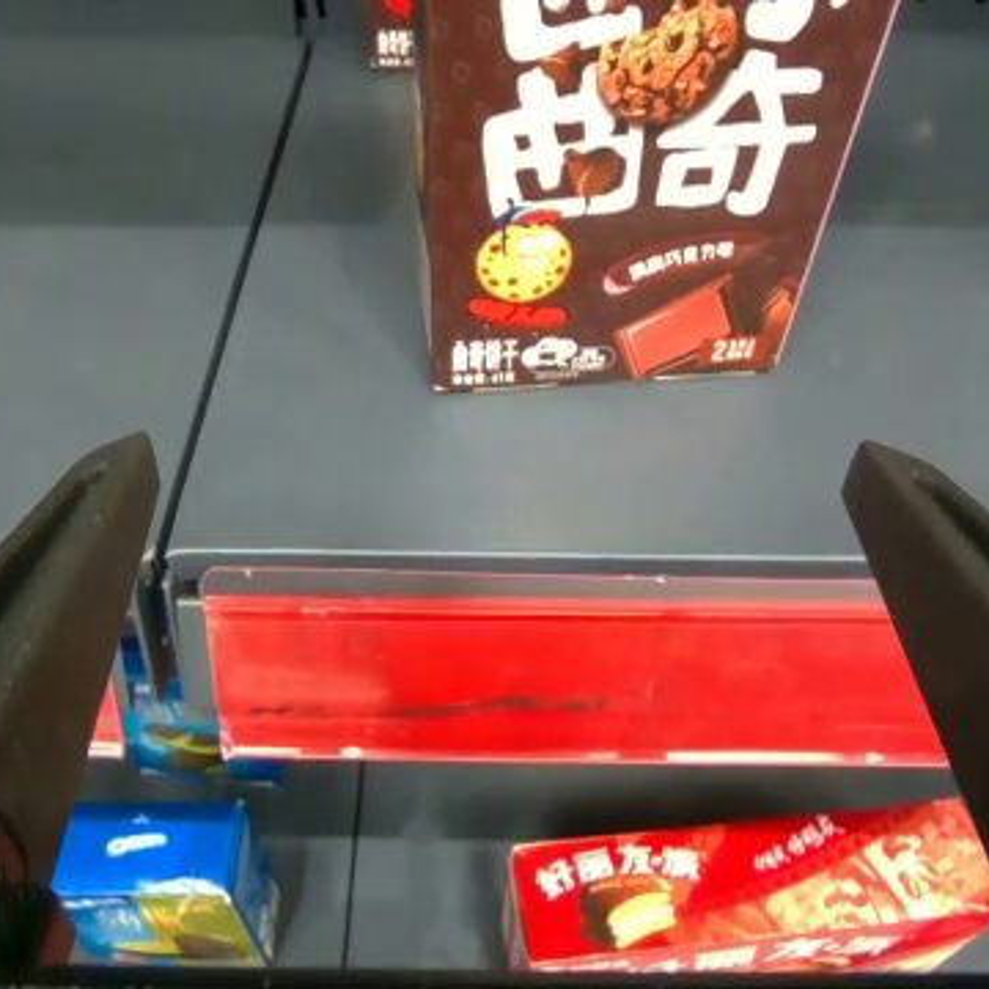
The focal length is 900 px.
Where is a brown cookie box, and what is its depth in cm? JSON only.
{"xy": [655, 179], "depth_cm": 19.4}
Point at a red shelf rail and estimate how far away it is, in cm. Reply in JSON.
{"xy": [531, 674], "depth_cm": 20.1}
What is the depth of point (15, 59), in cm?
37.0
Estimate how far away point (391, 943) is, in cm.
54.0
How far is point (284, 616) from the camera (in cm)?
19.7
